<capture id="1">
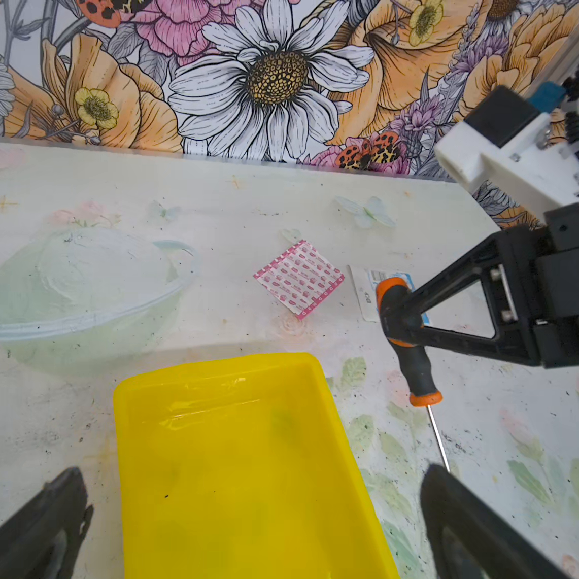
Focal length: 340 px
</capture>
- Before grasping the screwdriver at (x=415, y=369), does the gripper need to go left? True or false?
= false
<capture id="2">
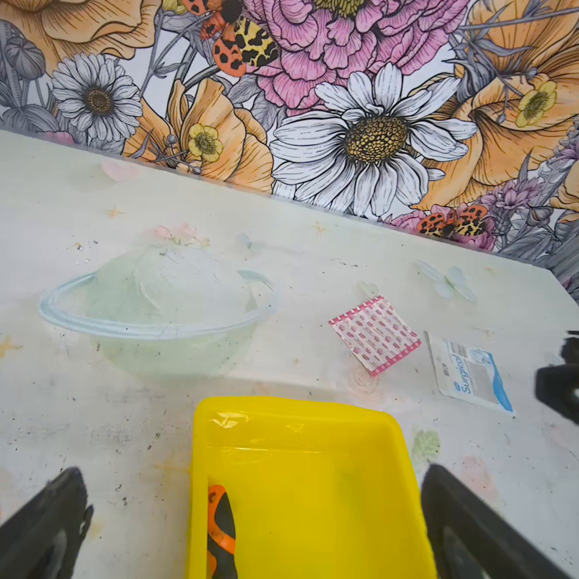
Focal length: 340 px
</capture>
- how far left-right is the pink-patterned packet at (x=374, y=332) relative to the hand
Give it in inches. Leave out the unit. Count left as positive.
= -6.6
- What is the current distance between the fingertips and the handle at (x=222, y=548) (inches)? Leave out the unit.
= 7.7
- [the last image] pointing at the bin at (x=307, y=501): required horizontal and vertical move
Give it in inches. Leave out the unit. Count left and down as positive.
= (-1.9, +8.0)
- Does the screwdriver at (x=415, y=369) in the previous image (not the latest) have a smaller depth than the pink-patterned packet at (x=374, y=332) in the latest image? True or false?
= true
